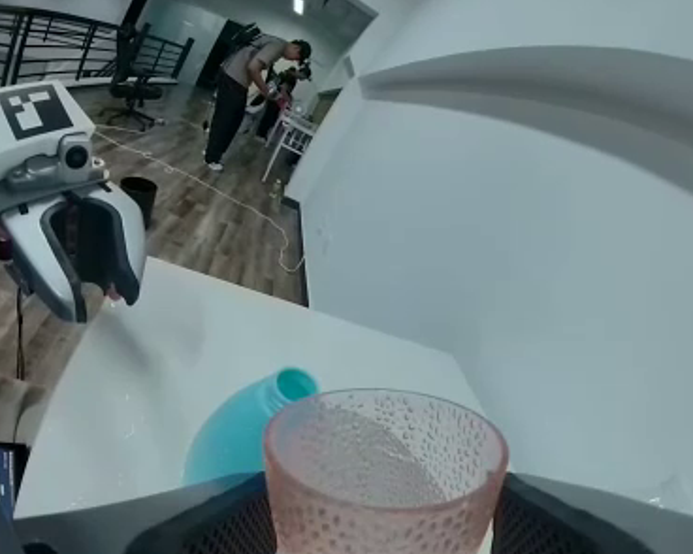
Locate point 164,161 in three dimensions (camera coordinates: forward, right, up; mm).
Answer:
(2489, -1701, 1127)

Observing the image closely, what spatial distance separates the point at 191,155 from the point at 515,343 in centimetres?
343.0

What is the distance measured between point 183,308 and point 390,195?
1.11m

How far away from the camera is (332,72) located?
4075mm

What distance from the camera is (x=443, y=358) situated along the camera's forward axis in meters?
0.54

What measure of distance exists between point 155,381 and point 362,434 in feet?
0.74

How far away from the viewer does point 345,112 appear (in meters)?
2.60

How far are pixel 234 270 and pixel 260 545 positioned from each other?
1756mm

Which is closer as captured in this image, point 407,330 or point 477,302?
point 477,302

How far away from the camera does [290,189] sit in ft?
9.63

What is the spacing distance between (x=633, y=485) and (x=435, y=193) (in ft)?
3.15

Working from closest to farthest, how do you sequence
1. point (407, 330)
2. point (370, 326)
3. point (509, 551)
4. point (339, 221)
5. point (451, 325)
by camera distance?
point (509, 551) < point (451, 325) < point (407, 330) < point (370, 326) < point (339, 221)

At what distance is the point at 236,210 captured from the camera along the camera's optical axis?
2.36m

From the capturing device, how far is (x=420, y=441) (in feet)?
0.31

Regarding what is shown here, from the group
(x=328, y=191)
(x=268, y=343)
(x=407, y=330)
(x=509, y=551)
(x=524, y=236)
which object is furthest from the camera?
(x=328, y=191)

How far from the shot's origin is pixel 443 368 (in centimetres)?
50.8

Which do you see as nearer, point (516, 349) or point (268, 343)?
point (268, 343)

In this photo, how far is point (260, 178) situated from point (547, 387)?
11.425 ft

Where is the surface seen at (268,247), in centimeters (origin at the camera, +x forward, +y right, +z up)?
(210.0, -56.8, 21.9)

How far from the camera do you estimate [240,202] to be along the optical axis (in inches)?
99.27

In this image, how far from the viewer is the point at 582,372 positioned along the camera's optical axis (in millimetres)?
355

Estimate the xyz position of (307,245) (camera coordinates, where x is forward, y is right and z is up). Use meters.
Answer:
(2.254, -0.300, 0.244)

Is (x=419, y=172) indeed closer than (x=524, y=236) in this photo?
No
